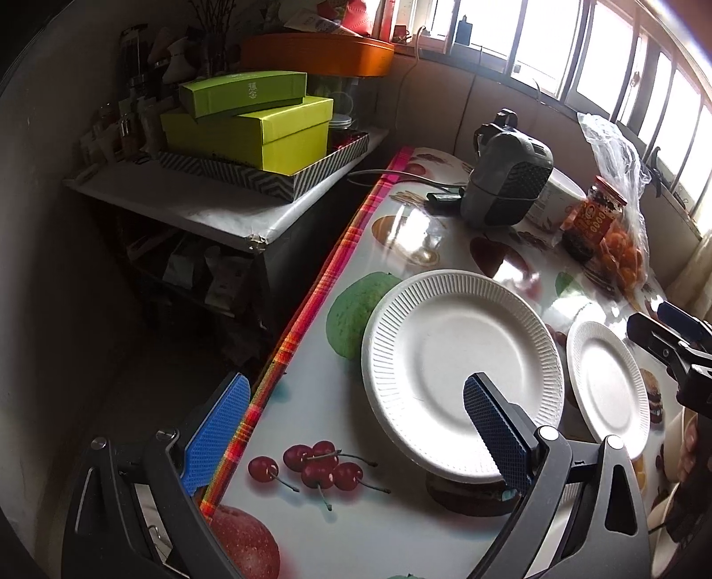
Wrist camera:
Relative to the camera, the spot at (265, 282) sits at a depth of 35.5 cm.
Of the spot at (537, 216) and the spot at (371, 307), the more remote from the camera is the spot at (537, 216).
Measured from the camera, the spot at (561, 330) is 22.9 cm away.
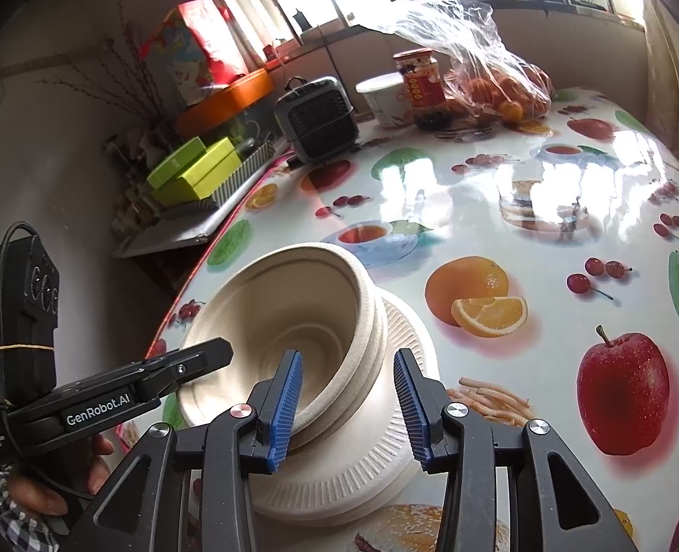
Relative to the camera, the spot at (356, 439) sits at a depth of 13.6 cm.
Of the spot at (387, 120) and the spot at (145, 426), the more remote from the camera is the spot at (387, 120).
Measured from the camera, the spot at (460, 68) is 33.4 cm away.
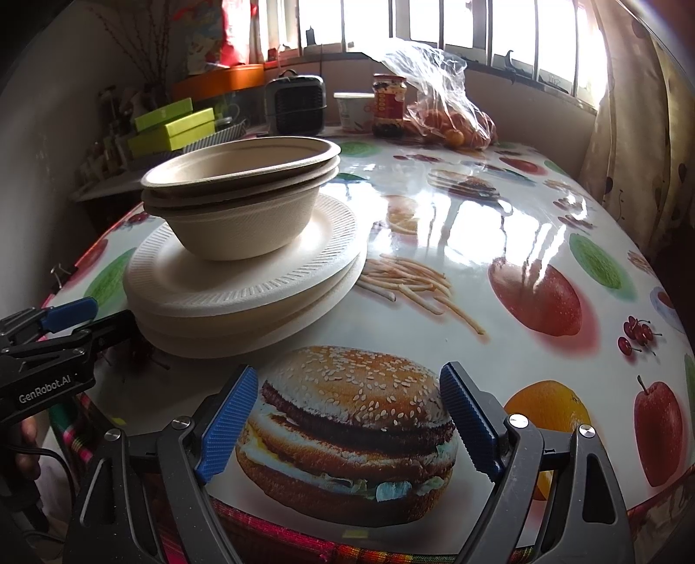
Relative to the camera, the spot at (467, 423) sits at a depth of 7.8 cm.
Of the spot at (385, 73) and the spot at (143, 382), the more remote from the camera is the spot at (385, 73).
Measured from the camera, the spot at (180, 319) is 10.3 cm away.
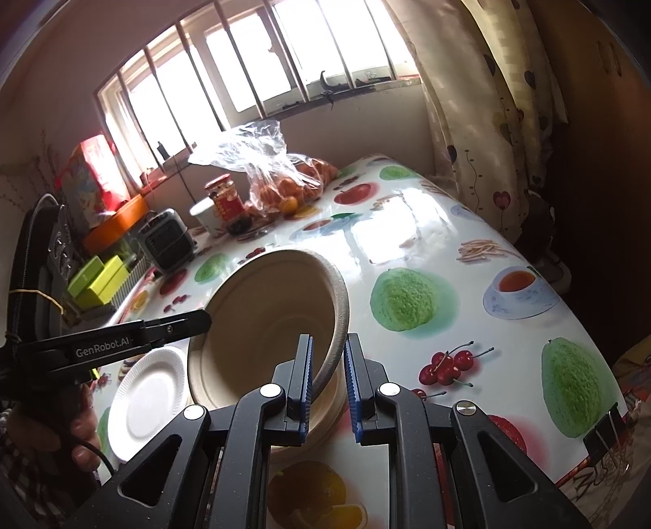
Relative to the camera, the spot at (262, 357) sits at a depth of 18.7 cm.
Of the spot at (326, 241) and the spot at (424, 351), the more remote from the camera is the spot at (326, 241).
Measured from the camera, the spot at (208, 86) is 56.3 cm away.
